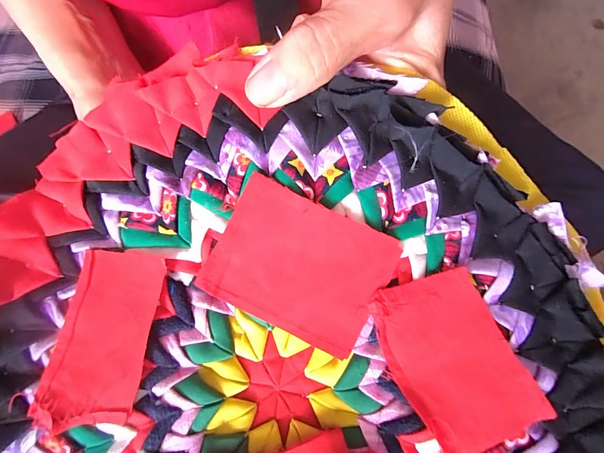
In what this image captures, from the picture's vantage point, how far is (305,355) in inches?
5.30

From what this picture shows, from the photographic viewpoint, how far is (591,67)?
3.774ft

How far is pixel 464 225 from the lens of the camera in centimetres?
13.8

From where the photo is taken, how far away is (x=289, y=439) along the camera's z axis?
0.419 feet

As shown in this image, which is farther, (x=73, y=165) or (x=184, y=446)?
(x=73, y=165)

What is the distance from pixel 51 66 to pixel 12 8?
4.5 cm

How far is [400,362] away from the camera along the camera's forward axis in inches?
5.00

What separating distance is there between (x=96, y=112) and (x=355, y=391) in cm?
17.0

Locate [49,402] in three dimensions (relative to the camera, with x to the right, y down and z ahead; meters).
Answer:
(-0.100, 0.070, 0.122)

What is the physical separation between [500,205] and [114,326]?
0.176 metres

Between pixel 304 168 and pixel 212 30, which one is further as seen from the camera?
pixel 212 30

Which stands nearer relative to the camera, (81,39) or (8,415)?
(8,415)

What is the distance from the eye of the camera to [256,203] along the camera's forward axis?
0.432ft

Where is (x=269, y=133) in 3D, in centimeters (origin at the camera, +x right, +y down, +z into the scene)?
(-1.4, -4.0, 13.4)

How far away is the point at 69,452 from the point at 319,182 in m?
0.147

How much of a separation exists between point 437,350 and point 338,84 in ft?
0.381

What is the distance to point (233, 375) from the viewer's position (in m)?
0.131

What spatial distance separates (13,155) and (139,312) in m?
0.285

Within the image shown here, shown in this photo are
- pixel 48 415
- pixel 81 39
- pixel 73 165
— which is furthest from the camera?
pixel 81 39

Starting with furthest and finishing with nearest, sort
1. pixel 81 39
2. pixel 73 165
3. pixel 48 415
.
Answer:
pixel 81 39, pixel 73 165, pixel 48 415

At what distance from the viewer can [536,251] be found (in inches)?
5.18

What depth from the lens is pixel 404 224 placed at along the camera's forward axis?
0.136 meters

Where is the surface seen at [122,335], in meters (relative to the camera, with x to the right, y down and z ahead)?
(-0.076, 0.046, 0.130)
